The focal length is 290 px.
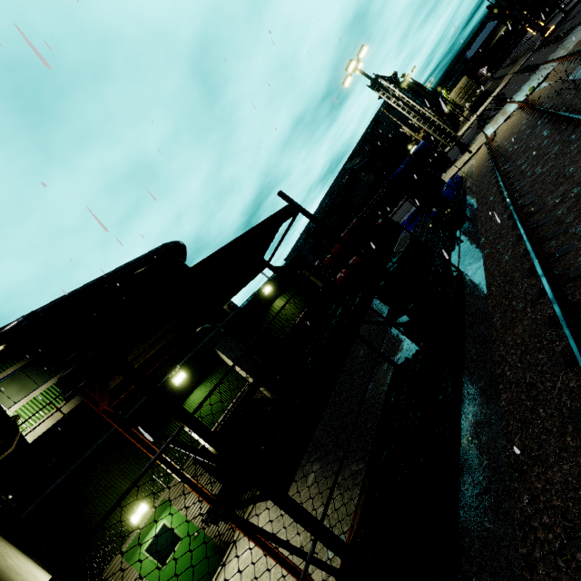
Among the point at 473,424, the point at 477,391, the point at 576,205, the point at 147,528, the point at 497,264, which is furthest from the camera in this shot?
the point at 147,528

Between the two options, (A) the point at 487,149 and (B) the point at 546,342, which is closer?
(B) the point at 546,342

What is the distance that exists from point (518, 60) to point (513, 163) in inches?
1614

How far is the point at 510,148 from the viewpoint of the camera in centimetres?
1170

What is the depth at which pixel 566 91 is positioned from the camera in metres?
10.7

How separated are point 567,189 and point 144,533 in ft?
43.8

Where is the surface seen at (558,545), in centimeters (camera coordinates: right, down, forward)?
(222, 211, 240)

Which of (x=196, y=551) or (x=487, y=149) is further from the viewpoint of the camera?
(x=487, y=149)

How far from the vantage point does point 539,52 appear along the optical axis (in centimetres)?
2584

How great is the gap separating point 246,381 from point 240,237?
897cm

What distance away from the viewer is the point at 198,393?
11.1 metres

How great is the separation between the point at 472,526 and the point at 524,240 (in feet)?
16.1

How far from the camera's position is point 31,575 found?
18.0ft

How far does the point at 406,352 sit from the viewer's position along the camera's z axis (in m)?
7.58

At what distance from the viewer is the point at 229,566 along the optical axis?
7984 mm

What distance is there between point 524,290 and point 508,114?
18317mm

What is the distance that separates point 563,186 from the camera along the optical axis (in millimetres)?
6137

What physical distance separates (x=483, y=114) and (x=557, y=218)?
109ft

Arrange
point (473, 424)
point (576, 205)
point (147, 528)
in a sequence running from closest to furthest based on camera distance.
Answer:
point (473, 424), point (576, 205), point (147, 528)

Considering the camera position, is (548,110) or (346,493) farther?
(548,110)

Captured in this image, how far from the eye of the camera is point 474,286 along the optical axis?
270 inches

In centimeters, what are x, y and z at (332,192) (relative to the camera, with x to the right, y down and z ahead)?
(723, -1688, 4978)

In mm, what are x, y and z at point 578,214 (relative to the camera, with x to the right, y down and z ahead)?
(5007, -1317, 5047)
